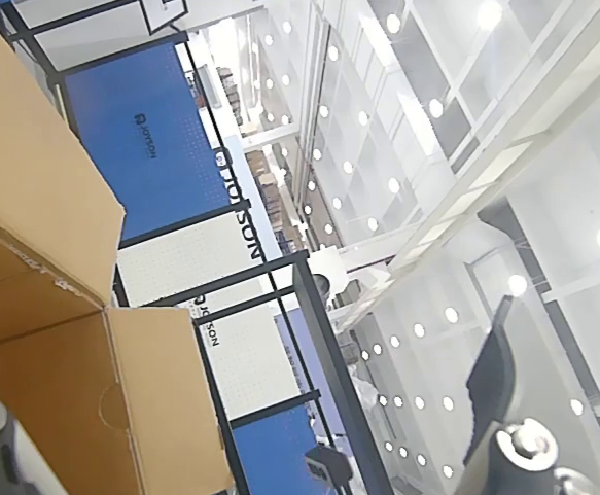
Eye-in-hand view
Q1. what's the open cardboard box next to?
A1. It's next to a black frame with blue and white panels.

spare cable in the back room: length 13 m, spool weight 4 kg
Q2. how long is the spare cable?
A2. 13 m

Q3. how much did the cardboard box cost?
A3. can't tell from the photo

Q4. If I drew a straight line from the point at (308, 133) to the box at (43, 369), how long would it be? (Unit: m)
A4. 6.12 m

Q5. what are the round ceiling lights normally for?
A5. lighting up the room

Q6. Checking: how far is the box at (43, 369) from my camera right now? (Unit: m)
A6. 0.50 m

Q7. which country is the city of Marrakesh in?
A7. Marrakesh is in Morocco.

